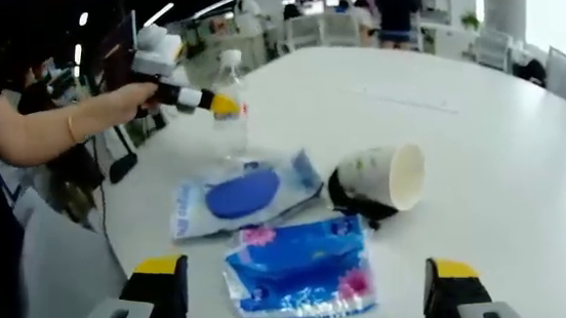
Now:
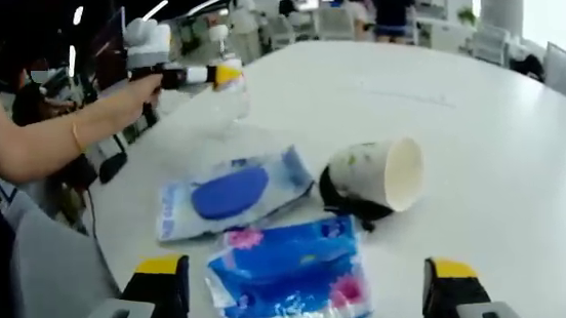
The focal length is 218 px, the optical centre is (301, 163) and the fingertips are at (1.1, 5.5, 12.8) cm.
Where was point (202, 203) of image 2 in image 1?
[216, 203]
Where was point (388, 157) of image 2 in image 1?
[392, 162]
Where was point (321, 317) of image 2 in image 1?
[330, 308]
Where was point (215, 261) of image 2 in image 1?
[232, 256]
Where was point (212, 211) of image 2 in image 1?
[226, 211]
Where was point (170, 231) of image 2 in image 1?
[185, 229]
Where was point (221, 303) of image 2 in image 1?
[237, 295]
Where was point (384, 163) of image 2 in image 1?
[388, 167]
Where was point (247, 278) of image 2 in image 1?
[263, 272]
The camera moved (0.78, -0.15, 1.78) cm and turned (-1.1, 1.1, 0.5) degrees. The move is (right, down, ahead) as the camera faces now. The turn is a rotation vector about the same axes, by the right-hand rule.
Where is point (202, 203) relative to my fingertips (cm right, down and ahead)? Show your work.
Match in image 1: (216, 203)
Lens distortion: too large to triangulate
Estimated depth ≈ 25.6 cm
Right of the camera ≈ -12.7 cm
Down from the camera ≈ 5.1 cm
From the fingertips = (right, down, depth) − fingertips = (-12.7, 5.1, 25.6) − (1.1, 5.5, 12.8) = (-13.8, -0.4, 12.8) cm
Is that point where the fingertips would close? no
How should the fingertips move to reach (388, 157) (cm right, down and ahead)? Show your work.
Match in image 1: (392, 162)
Lens distortion: small
Corrected for the turn = (392, 162) rotated by (1.1, -1.1, -0.5) degrees = (387, 157)
Disparity in x = 387 − 388 = -1 px, too small to triangulate
Estimated depth ≈ 16.8 cm
Right of the camera ≈ 7.1 cm
Down from the camera ≈ -0.5 cm
From the fingertips = (right, down, depth) − fingertips = (7.1, -0.5, 16.8) − (1.1, 5.5, 12.8) = (6.0, -6.0, 4.0) cm
Is that point where the fingertips would close? no
